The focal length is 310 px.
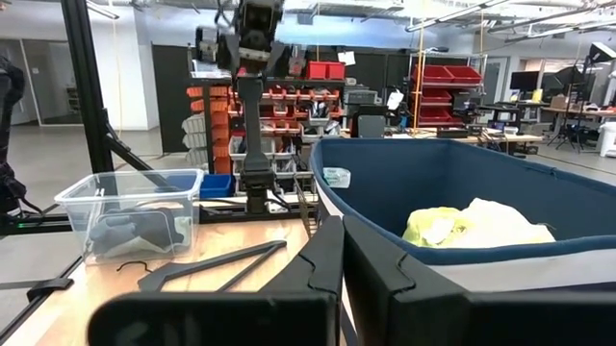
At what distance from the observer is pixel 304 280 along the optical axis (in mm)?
61

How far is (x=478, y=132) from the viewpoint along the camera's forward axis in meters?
2.824

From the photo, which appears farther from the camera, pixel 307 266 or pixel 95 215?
pixel 95 215

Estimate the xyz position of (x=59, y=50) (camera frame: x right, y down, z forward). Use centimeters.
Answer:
(-387.9, -192.7, 474.4)

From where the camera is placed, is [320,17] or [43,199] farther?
[320,17]

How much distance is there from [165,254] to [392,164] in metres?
0.502

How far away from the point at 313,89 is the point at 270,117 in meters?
0.397

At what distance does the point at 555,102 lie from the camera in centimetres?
487.5

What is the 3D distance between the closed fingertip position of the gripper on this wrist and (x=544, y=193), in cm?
42.4

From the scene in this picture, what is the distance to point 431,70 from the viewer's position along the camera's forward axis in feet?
15.117

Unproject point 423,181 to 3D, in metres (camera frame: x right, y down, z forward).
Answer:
(0.211, 0.012, 0.569)

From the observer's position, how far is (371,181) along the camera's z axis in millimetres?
555

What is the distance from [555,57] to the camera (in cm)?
526.1

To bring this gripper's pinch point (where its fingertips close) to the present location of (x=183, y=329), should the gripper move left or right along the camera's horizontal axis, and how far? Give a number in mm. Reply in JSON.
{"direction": "left", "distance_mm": 25}

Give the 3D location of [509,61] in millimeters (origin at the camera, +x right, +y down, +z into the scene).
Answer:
(3411, -1920, 5220)

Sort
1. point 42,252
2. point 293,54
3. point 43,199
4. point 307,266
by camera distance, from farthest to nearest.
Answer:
point 43,199, point 42,252, point 293,54, point 307,266

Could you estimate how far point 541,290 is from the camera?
19.0 cm

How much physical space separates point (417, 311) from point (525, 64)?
6694 mm

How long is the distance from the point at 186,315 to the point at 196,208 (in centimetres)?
70.5

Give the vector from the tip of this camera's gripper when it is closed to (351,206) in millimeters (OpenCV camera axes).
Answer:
(66, 38, 450)

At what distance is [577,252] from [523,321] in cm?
23.2

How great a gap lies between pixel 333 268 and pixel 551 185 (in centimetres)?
45.6

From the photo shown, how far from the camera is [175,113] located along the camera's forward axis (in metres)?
4.016

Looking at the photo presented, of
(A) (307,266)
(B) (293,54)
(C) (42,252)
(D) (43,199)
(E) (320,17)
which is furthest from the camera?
(E) (320,17)

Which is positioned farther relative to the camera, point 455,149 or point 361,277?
point 455,149

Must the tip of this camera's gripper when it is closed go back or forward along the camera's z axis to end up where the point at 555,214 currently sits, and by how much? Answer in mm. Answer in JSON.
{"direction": "forward", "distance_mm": 280}

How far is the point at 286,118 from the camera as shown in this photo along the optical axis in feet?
8.026
